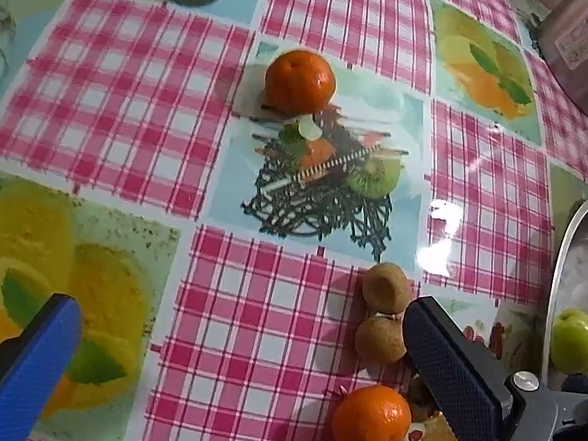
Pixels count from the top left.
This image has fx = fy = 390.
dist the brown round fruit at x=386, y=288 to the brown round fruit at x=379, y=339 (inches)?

1.0

